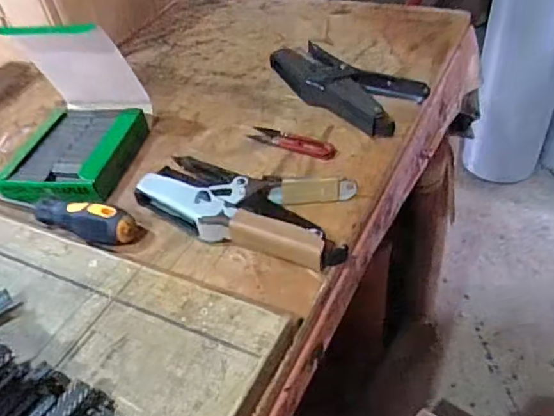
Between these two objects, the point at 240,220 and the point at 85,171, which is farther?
the point at 85,171

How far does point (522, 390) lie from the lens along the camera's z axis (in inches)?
44.04

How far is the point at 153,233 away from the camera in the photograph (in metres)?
0.445

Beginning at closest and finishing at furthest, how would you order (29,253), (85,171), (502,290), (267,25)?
(29,253)
(85,171)
(267,25)
(502,290)

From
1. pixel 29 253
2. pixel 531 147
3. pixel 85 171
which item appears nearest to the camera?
pixel 29 253

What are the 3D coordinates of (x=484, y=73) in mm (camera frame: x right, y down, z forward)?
(626, -406, 1519)

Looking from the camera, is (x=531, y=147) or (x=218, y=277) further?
(x=531, y=147)

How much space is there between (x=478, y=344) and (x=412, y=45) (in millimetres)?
829

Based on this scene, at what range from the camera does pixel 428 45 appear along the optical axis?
0.644 meters

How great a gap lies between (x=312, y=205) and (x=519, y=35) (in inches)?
49.63

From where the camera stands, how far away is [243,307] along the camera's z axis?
343 millimetres

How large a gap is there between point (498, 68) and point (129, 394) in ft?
4.888

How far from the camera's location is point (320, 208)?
0.439 m

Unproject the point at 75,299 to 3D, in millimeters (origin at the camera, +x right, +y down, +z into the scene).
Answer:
(-148, 67, 371)

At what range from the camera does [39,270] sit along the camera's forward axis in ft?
1.299

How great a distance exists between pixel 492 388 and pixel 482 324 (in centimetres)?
16.2

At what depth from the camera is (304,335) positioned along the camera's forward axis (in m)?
0.359

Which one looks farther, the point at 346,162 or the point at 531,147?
the point at 531,147

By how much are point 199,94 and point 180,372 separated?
396 mm

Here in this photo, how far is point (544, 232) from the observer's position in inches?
56.99

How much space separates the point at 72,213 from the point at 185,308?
0.519ft

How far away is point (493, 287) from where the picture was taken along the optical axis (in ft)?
4.329

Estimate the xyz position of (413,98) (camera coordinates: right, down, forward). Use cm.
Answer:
(14.7, -11.8, 54.2)
